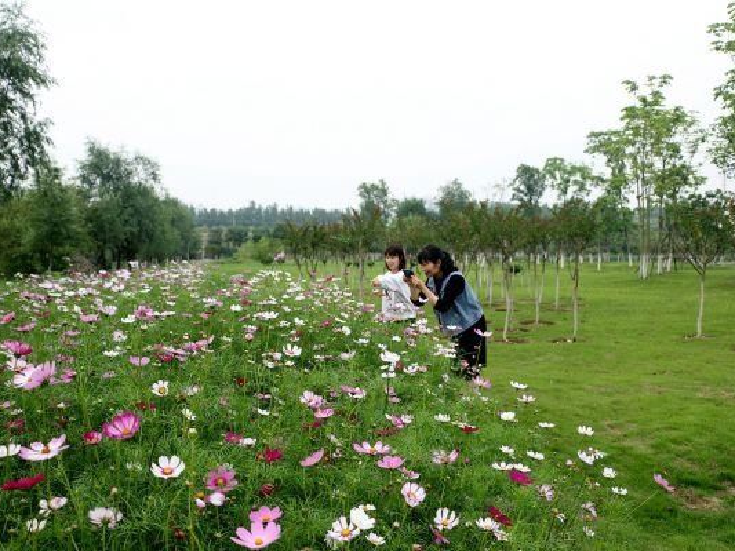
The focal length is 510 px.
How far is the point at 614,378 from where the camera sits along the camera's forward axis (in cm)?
1156

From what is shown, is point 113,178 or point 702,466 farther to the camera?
point 113,178

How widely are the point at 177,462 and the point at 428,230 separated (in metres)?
31.5

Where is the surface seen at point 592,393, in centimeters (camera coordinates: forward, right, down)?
(1021, 455, 239)

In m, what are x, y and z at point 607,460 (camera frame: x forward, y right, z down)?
(6.87, 3.27, 2.53)

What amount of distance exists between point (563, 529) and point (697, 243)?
60.4ft

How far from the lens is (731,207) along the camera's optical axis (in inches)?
630

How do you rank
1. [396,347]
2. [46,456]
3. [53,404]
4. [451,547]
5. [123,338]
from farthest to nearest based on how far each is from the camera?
[396,347]
[123,338]
[53,404]
[451,547]
[46,456]

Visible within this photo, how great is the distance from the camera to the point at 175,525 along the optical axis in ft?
6.03

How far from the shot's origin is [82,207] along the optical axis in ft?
133

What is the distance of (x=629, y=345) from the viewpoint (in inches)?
621

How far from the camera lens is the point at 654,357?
46.1ft

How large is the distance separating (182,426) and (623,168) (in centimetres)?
4969

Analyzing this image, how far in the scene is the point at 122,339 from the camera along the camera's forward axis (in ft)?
11.2

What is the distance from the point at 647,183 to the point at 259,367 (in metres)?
42.2

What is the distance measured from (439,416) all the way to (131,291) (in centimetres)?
514

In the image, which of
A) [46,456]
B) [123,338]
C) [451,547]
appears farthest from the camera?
[123,338]

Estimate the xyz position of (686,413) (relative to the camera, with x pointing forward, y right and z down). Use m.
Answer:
(8.62, 5.47, 2.38)

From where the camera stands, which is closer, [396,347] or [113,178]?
[396,347]

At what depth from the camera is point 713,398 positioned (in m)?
9.71

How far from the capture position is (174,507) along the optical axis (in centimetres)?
190

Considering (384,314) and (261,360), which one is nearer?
(261,360)

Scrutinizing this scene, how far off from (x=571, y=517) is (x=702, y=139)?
4653 cm
